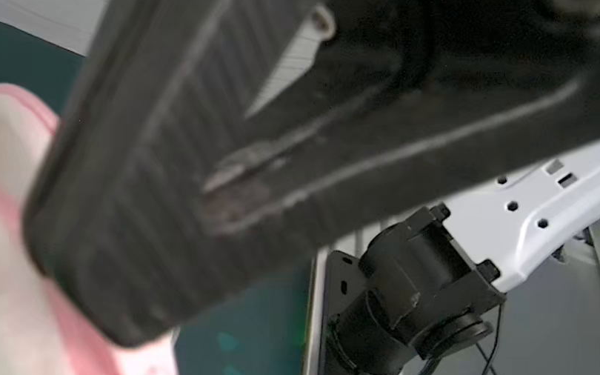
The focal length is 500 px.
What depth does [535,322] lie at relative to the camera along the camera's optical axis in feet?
2.033

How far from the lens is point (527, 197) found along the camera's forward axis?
0.366 metres

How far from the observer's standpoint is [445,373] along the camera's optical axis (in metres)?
0.515

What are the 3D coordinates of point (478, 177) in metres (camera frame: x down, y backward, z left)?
(-0.001, -0.066, -0.019)

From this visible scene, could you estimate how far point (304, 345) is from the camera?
46.1cm

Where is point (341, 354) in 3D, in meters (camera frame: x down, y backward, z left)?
(0.135, -0.447, -0.032)

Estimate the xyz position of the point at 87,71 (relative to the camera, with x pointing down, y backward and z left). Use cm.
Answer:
(-1.0, -4.4, 1.9)

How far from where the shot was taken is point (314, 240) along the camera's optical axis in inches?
2.28

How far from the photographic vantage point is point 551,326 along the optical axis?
62.6 cm

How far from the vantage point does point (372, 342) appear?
426 millimetres

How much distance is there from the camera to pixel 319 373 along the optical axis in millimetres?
441

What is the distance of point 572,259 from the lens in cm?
73.1
